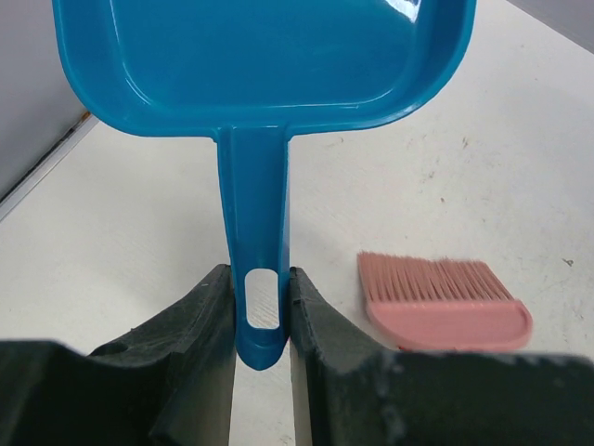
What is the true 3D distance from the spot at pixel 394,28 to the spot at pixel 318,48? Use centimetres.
~2.2 cm
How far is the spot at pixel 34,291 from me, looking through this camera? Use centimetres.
~30.4 cm
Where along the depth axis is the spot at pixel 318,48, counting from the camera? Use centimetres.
~11.4 cm
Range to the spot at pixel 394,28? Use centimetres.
~11.4 cm
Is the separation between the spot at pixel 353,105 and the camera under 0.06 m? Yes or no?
no
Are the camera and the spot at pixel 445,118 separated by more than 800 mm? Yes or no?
no
